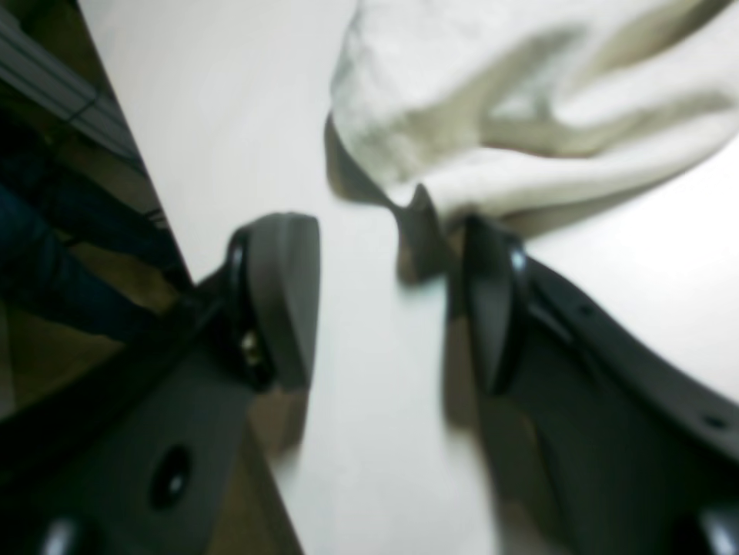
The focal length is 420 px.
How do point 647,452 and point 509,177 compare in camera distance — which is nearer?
point 647,452

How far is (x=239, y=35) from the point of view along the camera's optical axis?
208 millimetres

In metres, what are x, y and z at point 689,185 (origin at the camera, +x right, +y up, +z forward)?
(0.088, 0.025, 0.111)

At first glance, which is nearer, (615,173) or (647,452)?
(647,452)

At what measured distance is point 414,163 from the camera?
138 millimetres

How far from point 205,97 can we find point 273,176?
0.214 feet

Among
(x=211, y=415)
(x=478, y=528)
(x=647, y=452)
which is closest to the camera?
(x=647, y=452)

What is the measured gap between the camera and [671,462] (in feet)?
0.166

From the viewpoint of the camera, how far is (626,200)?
4.58 inches

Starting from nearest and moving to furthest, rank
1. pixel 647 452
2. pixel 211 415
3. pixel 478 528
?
pixel 647 452
pixel 211 415
pixel 478 528

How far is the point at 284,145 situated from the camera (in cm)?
17.4

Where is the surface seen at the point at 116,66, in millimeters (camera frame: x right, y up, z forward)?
(-138, 115, 237)

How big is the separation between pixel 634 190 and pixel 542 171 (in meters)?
0.028

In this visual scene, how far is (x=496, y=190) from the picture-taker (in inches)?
4.60

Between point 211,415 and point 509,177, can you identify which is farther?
point 509,177

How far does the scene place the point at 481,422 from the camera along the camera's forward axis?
4.52 inches

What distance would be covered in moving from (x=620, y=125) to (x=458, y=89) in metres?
0.047

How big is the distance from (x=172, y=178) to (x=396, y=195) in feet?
0.363

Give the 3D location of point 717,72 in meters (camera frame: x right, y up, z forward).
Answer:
(0.094, 0.055, 0.108)

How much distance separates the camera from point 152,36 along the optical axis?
0.233 m

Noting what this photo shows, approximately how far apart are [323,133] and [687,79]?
0.120 meters

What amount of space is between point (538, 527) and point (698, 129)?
0.374 feet

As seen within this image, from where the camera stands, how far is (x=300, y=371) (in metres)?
0.093
